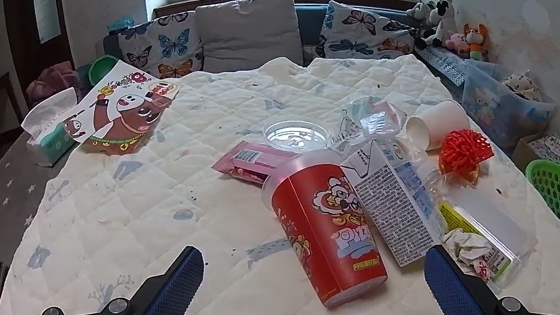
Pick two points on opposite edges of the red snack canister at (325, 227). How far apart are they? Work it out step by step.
Actual size: about 6.6 cm
Edges: (290, 245), (363, 208)
Size in pixels = sqrt((363 - 290)^2 + (245 - 208)^2) = 82 px
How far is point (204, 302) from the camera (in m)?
0.21
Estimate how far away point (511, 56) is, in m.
1.05
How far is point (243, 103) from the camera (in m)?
0.49
